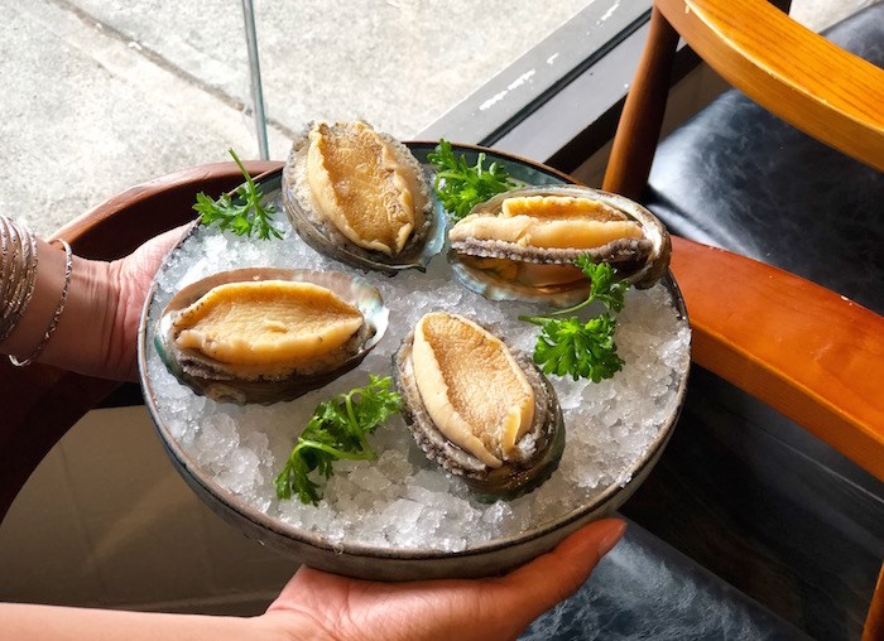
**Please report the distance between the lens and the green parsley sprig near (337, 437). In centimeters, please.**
About 73.2 centimeters

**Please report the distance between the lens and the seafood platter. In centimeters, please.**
About 74.7 centimeters

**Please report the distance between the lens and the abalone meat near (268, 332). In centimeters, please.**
About 75.3 centimeters

